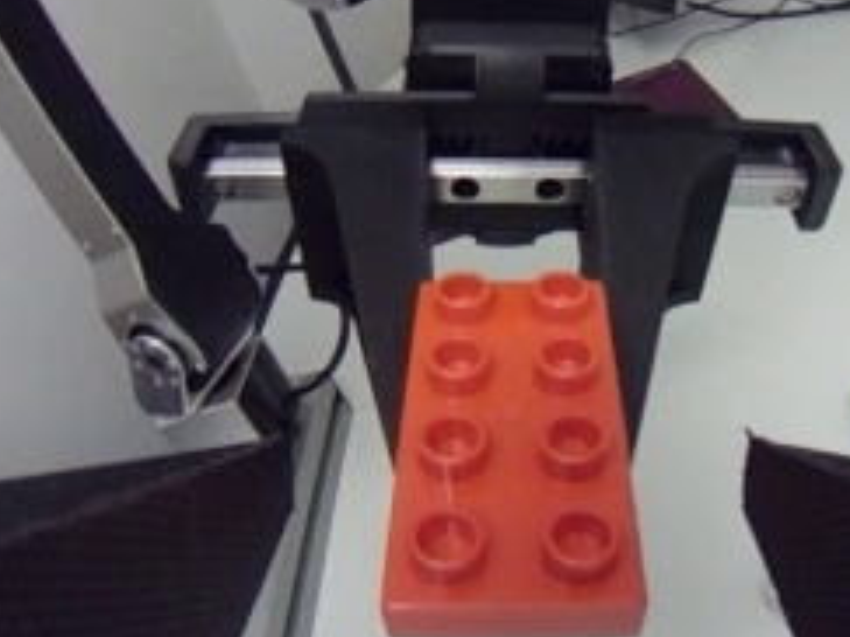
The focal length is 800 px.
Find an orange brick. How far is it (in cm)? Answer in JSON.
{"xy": [515, 568], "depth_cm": 9.5}
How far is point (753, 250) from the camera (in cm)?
53.2
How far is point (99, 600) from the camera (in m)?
0.061
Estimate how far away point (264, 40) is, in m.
2.701
